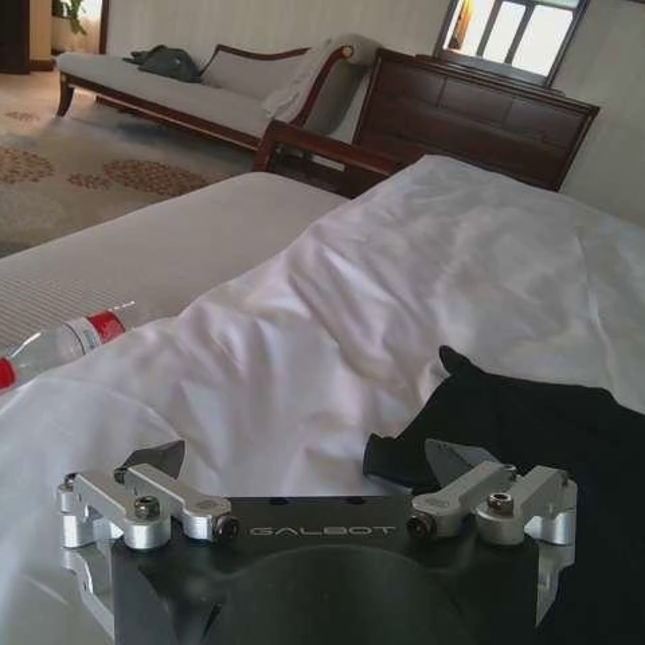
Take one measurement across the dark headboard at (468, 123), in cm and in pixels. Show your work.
Actual span: about 110.4 cm
Endpoints: (367, 95), (575, 154)
Span in pixels = sqrt((575 - 367)^2 + (154 - 95)^2) = 216 px
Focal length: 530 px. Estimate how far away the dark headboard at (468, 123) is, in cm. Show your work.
Distance from the camera = focal length * actual span / span in pixels = 530 * 110.4 / 216 = 270.9 cm
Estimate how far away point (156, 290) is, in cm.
85.6
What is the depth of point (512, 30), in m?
2.86
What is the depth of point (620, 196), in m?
2.99
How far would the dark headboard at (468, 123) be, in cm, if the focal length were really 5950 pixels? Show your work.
Distance from the camera = focal length * actual span / span in pixels = 5950 * 110.4 / 216 = 3041.1 cm
